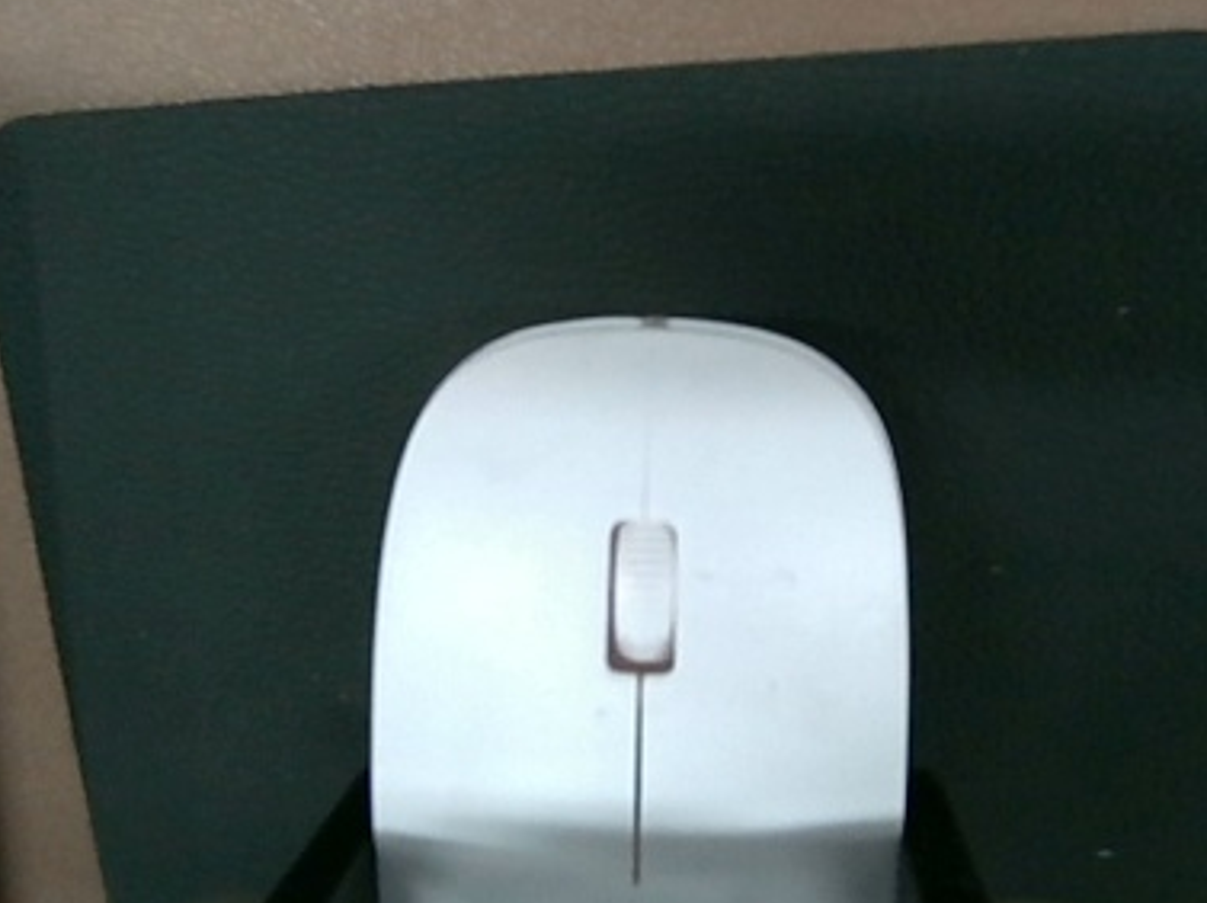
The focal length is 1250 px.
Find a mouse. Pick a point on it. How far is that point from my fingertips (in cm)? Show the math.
Where the fingertips would meet: at (646, 873), depth ≈ 16.4 cm
Mouse: at (638, 613), depth ≈ 12.6 cm
Ahead = object depth - fingertip depth = 12.6 - 16.4 = -3.8 cm
Right of the fingertips ≈ 0.2 cm
Down from the fingertips ≈ -4.1 cm
Straight-line distance = √(ahead² + right² + down²) = √((-3.8)² + 0.2² + (-4.1)²) = 5.6 cm
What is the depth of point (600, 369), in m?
0.128
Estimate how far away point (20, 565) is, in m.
0.168
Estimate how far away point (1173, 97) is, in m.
0.146
